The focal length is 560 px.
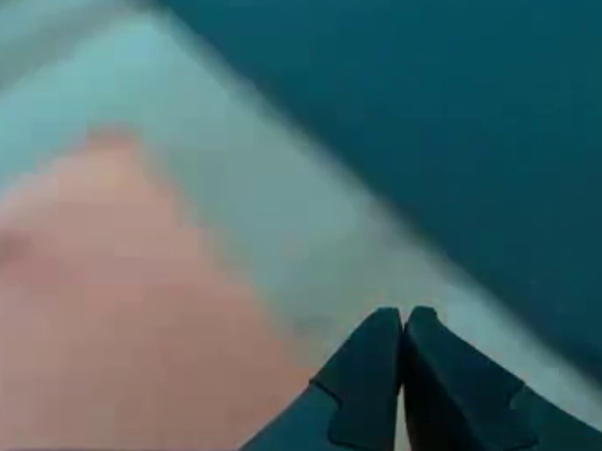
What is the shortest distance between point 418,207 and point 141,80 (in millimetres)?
95

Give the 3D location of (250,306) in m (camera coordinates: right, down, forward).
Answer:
(-0.014, 0.022, 0.157)

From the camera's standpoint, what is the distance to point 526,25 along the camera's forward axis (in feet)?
0.648

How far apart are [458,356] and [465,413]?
0.058 ft

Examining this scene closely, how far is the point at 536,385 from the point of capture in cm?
15.2

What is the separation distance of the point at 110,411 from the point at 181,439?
0.064 ft

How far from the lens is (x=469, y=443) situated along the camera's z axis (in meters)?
0.061

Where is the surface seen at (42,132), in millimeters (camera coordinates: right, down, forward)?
(-76, -27, 172)

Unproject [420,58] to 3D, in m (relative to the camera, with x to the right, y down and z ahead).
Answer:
(0.041, -0.057, 0.190)

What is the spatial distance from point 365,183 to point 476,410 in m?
0.112

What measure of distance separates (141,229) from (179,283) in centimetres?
1.9

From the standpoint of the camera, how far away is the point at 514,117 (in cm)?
18.4

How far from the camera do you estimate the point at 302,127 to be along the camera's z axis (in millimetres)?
177

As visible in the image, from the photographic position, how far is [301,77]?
0.184 metres

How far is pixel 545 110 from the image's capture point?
0.609ft

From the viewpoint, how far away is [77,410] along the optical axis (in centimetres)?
14.6

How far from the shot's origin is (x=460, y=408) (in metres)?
0.065

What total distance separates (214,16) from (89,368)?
11.7cm
